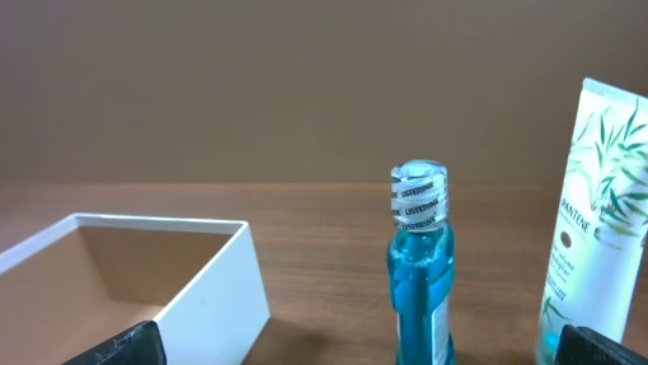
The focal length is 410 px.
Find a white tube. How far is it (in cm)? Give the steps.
Position in the image: (604, 230)
Edge pixels: (553, 239), (642, 259)
Span in pixels = √((642 - 553)² + (259 - 239)²) = 91 px
Physical span ≈ 5.0 cm
Distance from the camera = focal length · physical span / span in pixels = 410 · 5.0 / 91 = 22.5 cm
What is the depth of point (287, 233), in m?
0.52
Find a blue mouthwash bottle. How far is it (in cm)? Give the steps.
Position in the image: (419, 296)
Edge pixels: (390, 291), (450, 291)
Span in pixels = 450 - 390 = 60 px
Physical span ≈ 3.5 cm
Distance from the camera = focal length · physical span / span in pixels = 410 · 3.5 / 60 = 23.9 cm
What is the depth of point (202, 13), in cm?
56.8
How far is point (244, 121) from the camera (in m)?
0.63
